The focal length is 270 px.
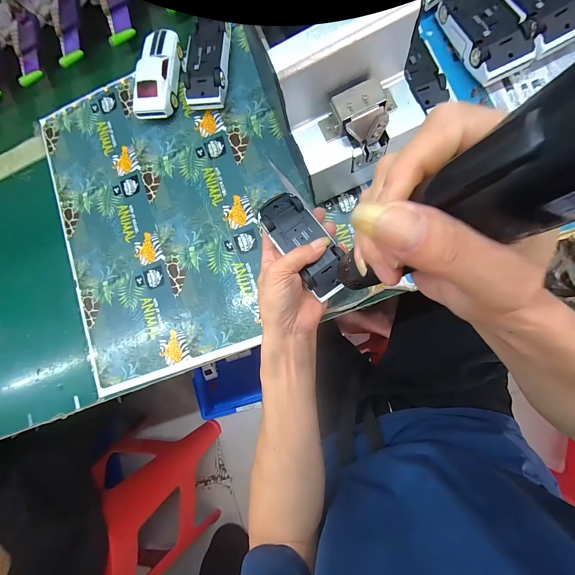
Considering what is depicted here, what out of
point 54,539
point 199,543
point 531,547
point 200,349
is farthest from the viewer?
point 199,543

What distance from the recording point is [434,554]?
0.228m

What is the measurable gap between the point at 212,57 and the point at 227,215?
205 millimetres

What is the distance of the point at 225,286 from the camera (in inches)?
14.21

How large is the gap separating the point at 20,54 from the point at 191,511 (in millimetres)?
1196

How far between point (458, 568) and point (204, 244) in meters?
0.408

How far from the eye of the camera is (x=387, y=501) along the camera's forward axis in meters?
0.292

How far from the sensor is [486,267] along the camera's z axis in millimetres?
95

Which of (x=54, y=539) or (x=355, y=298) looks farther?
(x=54, y=539)

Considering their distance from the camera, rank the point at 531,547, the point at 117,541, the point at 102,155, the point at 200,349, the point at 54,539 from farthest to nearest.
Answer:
1. the point at 117,541
2. the point at 54,539
3. the point at 102,155
4. the point at 200,349
5. the point at 531,547

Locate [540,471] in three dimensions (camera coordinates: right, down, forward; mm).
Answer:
(346, 251, 369)

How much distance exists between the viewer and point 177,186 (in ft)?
1.267

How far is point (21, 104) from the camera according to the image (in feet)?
1.601

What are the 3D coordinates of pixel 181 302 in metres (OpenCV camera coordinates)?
(-0.145, 0.021, 0.371)

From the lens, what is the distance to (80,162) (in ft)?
1.363

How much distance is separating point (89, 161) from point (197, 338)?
0.324 meters

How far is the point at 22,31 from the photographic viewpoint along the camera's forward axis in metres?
0.432

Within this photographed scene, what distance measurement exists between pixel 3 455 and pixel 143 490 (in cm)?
33.8

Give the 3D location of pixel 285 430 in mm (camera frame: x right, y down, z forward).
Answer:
(-2, 153, 290)

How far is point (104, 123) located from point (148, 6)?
9.62 inches

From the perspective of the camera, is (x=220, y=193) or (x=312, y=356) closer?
(x=312, y=356)

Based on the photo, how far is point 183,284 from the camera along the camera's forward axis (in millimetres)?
372

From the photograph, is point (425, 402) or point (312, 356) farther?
point (425, 402)
